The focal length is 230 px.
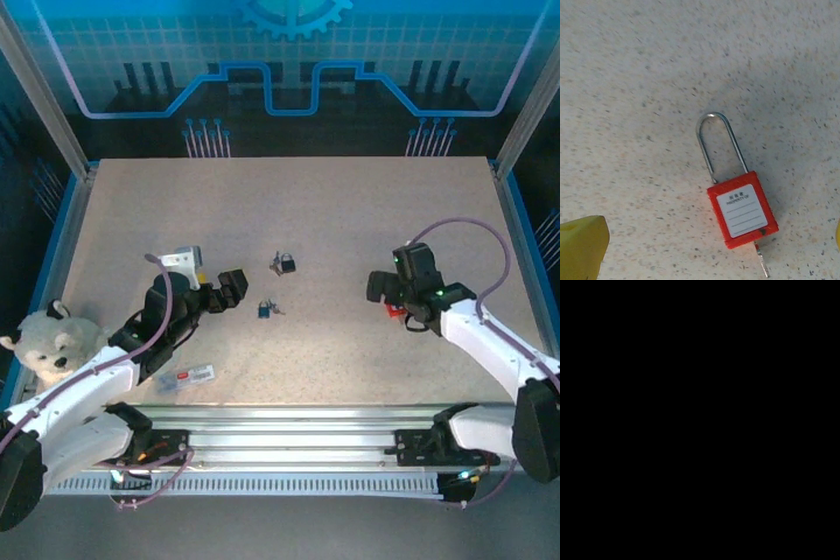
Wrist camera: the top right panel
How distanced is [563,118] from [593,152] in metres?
0.047

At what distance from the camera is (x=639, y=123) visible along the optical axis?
208 millimetres

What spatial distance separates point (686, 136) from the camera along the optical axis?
0.650 ft

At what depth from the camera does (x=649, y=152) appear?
0.660 ft

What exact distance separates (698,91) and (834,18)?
13.9 cm

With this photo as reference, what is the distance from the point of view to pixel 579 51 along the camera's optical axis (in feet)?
0.772

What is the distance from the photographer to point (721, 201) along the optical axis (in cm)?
16.2

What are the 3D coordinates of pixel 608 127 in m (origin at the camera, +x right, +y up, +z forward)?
(-0.082, 0.011, 0.213)

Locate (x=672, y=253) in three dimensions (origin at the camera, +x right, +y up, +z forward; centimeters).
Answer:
(-2.1, -9.0, 18.1)

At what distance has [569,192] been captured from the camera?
0.678ft

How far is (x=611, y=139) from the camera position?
0.688 ft

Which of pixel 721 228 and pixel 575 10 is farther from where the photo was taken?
pixel 575 10

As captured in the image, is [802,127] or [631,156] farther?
[631,156]

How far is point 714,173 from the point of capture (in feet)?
0.615

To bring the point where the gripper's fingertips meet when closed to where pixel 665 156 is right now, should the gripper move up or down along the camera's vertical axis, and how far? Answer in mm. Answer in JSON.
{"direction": "up", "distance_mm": 21}

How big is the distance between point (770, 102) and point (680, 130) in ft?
0.263

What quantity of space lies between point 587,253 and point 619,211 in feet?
0.379

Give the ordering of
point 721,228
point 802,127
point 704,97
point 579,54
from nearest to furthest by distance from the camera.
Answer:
point 721,228
point 802,127
point 704,97
point 579,54

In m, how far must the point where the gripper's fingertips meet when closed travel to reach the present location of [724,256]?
0.098

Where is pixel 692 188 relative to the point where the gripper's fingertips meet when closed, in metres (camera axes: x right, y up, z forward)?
(-0.015, -0.004, 0.096)

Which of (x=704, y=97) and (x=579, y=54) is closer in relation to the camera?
(x=704, y=97)

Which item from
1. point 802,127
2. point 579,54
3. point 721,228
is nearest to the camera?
point 721,228

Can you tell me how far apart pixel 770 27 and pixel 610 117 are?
0.168 m

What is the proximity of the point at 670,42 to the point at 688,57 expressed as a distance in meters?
0.025

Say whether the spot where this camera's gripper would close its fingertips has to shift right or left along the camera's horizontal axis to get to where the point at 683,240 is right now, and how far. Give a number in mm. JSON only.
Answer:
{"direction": "left", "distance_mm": 22}

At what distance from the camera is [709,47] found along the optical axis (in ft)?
0.693

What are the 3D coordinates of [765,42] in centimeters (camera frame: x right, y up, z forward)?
(5.9, 8.8, 20.2)
